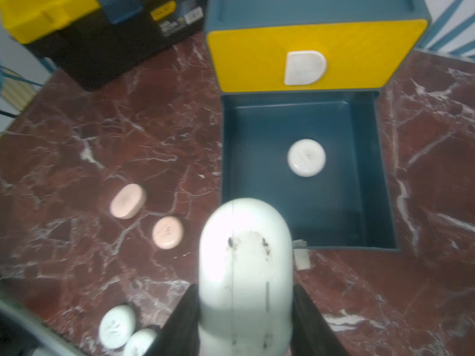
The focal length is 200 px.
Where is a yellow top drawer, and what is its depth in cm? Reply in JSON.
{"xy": [364, 49], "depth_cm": 18.8}
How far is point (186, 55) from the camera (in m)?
0.486
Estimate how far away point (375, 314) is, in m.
0.288
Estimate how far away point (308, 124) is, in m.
0.303
